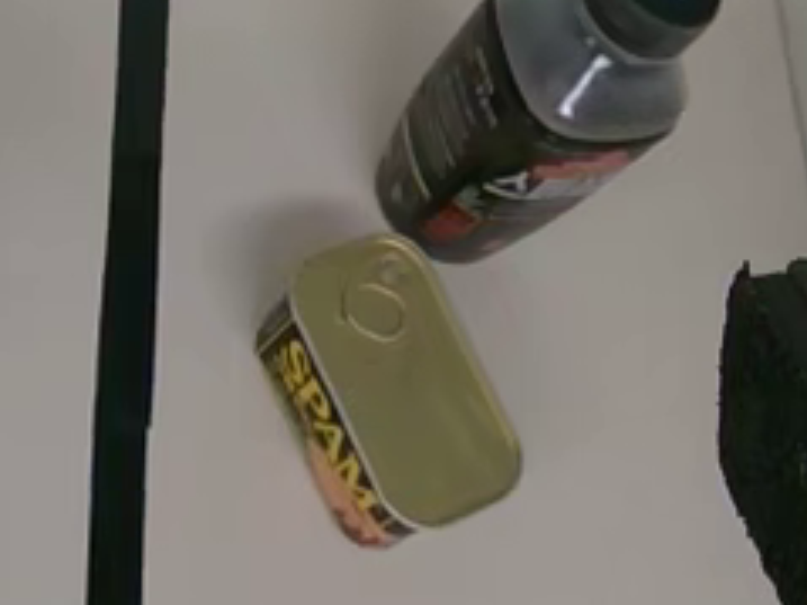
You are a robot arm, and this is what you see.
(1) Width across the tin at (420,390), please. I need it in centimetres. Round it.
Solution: Roughly 7 centimetres.
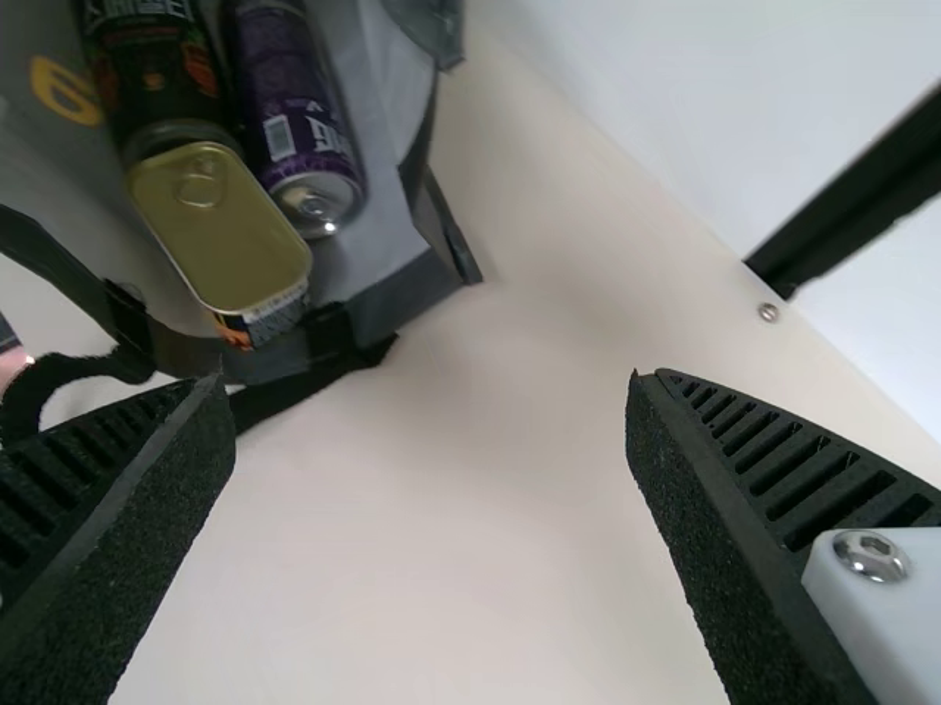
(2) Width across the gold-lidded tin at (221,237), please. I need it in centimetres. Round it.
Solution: Roughly 6 centimetres.
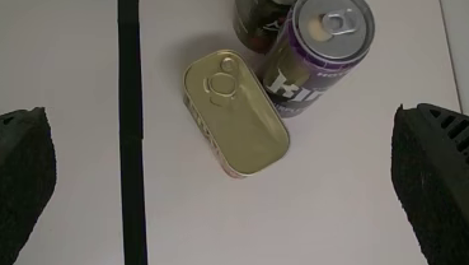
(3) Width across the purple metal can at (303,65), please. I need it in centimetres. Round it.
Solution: Roughly 5 centimetres.
